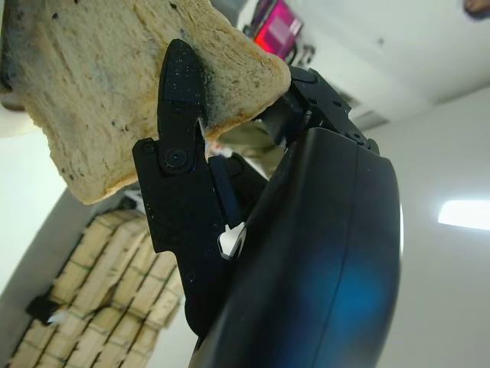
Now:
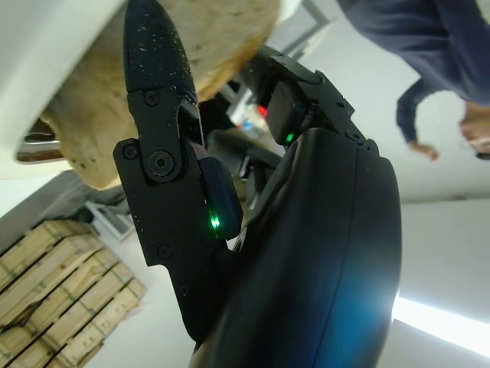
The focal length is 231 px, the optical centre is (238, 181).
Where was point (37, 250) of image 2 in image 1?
[99, 242]
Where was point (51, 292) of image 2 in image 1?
[124, 273]
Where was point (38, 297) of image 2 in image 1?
[114, 279]
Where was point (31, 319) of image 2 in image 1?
[114, 299]
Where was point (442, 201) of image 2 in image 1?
[484, 91]
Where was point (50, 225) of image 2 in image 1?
[102, 218]
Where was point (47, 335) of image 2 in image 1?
[132, 308]
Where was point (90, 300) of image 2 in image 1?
[158, 271]
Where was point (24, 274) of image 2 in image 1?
[95, 265]
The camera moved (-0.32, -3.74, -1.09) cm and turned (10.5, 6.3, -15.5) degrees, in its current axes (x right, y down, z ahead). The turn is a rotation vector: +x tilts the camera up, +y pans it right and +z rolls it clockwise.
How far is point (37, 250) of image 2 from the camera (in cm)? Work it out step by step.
Match in image 1: (99, 242)
Lens distortion: small
Without the rotation = (99, 242) rotated by (-10.5, -6.3, 15.5) degrees = (33, 247)
Shift in x = 33 - 37 = -4 px, too small to triangulate
Estimated depth ≈ 220.6 cm
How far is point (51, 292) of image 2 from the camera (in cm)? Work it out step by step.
Match in image 1: (124, 273)
Lens distortion: small
Without the rotation = (124, 273) rotated by (-10.5, -6.3, 15.5) degrees = (48, 290)
Shift in x = 48 - 51 = -3 px, too small to triangulate
Estimated depth ≈ 219.7 cm
